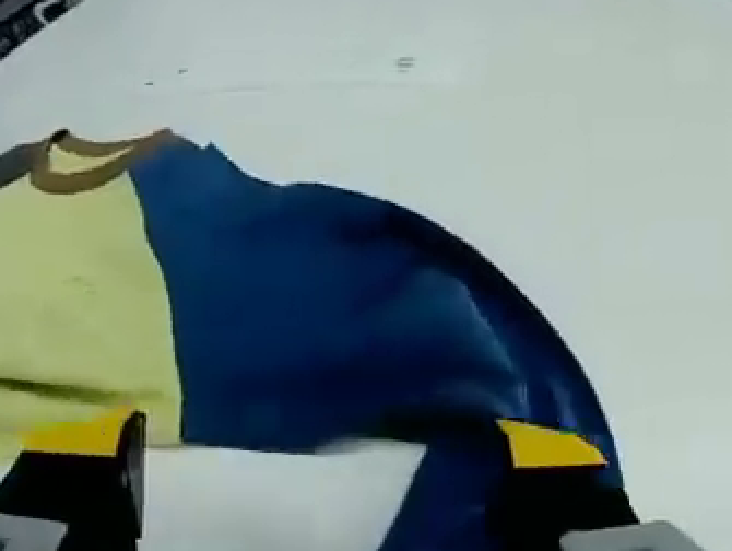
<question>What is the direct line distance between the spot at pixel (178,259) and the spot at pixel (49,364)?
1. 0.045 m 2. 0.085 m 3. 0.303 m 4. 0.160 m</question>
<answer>2</answer>
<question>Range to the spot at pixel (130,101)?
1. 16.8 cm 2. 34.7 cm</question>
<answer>2</answer>
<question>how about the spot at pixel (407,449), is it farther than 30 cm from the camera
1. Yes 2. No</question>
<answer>2</answer>
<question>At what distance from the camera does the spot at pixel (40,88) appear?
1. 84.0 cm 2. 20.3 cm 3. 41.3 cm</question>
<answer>3</answer>
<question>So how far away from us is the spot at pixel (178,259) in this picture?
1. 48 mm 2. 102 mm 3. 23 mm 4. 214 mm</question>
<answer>4</answer>
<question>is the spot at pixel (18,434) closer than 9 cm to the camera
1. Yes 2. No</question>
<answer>2</answer>
